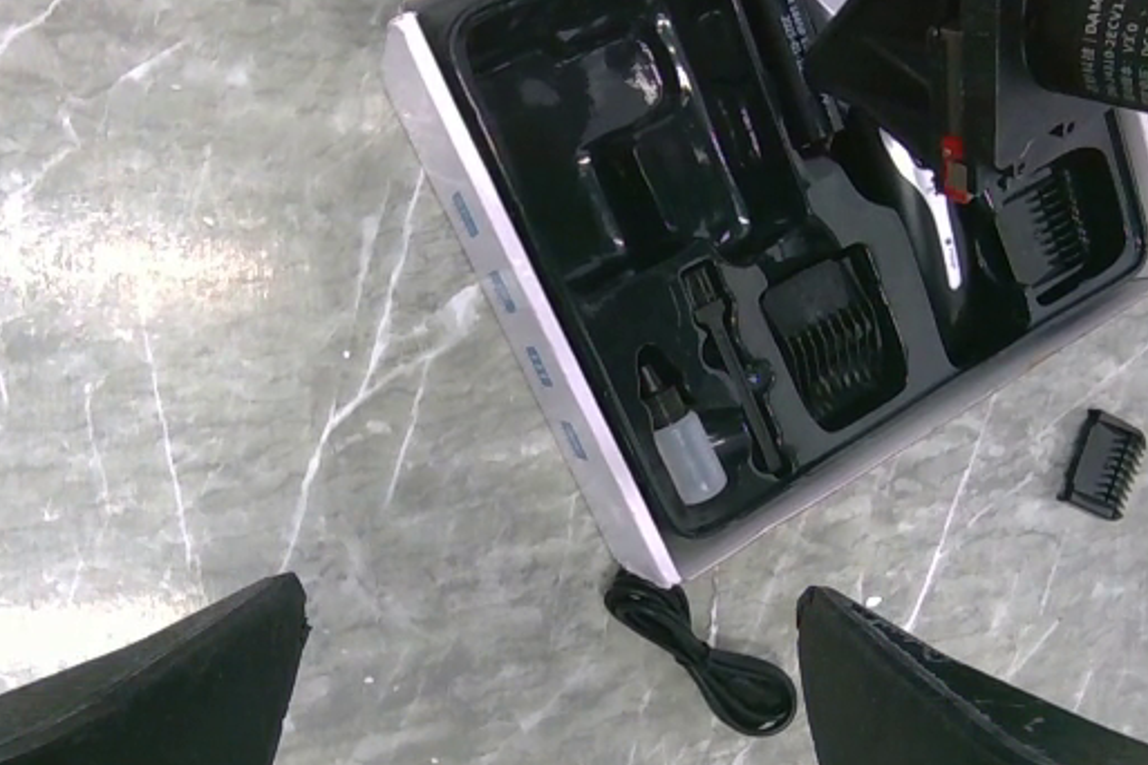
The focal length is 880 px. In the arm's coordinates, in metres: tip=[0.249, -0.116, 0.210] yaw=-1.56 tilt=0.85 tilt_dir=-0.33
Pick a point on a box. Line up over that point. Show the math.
Box: at (647, 21)
Spot straight below the gripper: (388, 497)
Gap right in the picture ~ 0.092 m
Gap up in the picture ~ 0.178 m
Picture right, in the arm's axes = (cos(yaw), sin(yaw)) = (cos(-1.56), sin(-1.56)) = (0.011, -1.000)
Picture up, in the arm's axes = (-sin(yaw), cos(yaw)) = (1.000, 0.011)
Move = gap right * picture right + gap up * picture up = 0.092 * (0.011, -1.000) + 0.178 * (1.000, 0.011) = (0.179, -0.090) m
Target = tip + move = (0.249, -0.116) + (0.179, -0.090) = (0.428, -0.206) m
Distance to move = sqrt(0.179**2 + (-0.090)**2) = 0.200 m
Lined up to begin with (within 0.02 m)? 0.200 >= 0.02, so no
